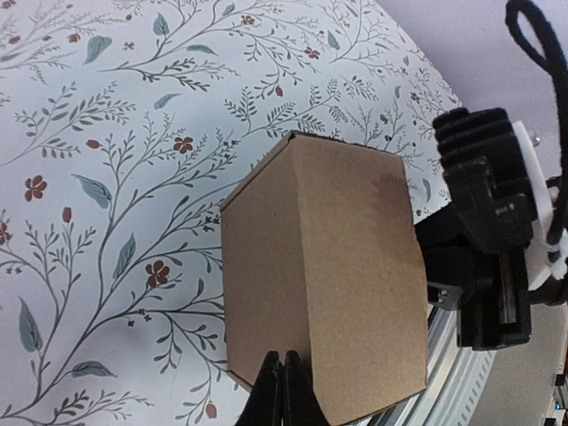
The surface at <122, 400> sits 13.4 cm from the camera.
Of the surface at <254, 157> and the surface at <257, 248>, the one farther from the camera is the surface at <254, 157>.
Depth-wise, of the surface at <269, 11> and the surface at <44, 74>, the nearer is the surface at <44, 74>.
